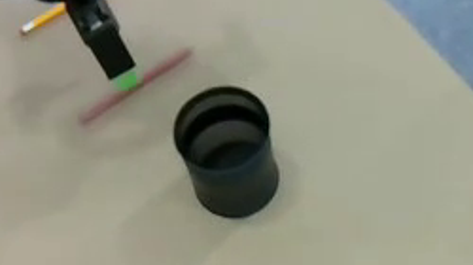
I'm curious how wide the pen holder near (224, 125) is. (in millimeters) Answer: The pen holder near (224, 125) measures 78 mm across.
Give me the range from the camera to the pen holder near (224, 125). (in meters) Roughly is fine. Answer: The camera sees the pen holder near (224, 125) at a depth of 0.61 m.
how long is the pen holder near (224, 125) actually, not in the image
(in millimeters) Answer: The maximum extent of the pen holder near (224, 125) is roughly 119 mm.
